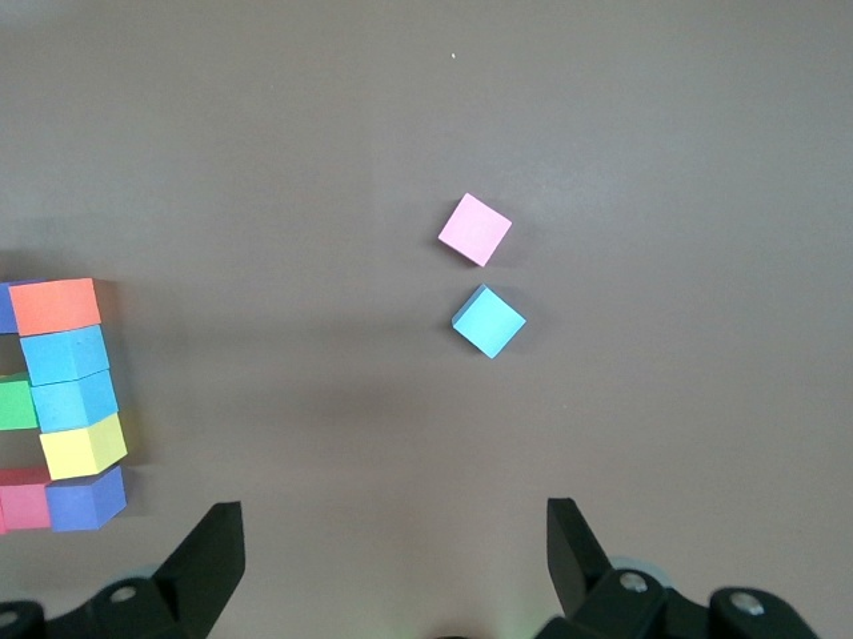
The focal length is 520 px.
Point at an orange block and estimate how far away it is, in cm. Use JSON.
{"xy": [63, 305], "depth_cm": 60.4}
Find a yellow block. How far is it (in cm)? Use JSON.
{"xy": [81, 451], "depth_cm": 62.6}
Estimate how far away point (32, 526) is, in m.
0.647
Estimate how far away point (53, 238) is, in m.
0.652
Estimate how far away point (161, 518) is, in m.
0.708
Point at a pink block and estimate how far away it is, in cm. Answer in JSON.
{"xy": [475, 229], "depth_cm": 58.1}
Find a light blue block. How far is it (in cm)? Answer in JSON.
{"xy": [81, 402], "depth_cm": 61.8}
